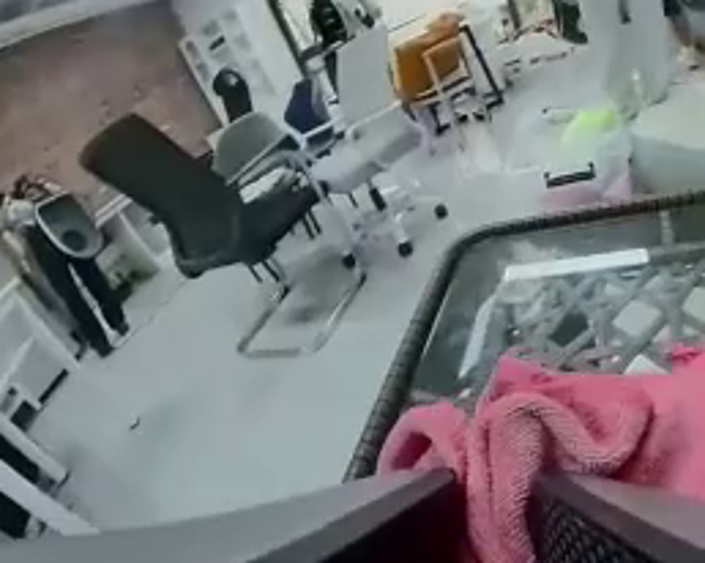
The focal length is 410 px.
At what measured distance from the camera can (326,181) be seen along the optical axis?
1638mm

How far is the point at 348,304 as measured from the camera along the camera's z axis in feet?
5.567

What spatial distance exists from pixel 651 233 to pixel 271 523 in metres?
0.267

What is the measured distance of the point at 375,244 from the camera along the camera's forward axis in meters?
1.976

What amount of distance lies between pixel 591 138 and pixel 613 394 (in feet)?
5.073

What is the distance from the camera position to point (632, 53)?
1.272 metres

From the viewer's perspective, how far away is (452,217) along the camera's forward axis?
1.825 metres

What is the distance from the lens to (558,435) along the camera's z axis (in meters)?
0.088

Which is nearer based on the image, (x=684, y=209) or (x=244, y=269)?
(x=684, y=209)

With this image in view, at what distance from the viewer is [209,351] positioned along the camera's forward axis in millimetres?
2007

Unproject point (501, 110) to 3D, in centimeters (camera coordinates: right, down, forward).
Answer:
(105.5, -130.2, 278.5)

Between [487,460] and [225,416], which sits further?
[225,416]

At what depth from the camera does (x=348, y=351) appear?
146.3cm

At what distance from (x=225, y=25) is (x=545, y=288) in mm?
5131

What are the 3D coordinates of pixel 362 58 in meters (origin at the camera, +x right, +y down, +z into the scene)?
(-0.003, -0.965, 1.695)

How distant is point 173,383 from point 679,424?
2.141 metres

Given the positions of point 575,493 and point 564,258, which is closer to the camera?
point 575,493

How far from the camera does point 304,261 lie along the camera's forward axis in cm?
224.3

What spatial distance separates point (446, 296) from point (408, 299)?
1234 mm

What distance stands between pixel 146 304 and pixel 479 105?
298.1cm

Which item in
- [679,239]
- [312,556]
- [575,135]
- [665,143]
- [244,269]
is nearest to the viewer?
[312,556]

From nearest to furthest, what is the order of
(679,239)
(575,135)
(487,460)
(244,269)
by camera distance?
(487,460) → (679,239) → (575,135) → (244,269)

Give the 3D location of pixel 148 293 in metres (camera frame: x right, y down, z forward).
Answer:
(-1.614, 0.101, 3.335)
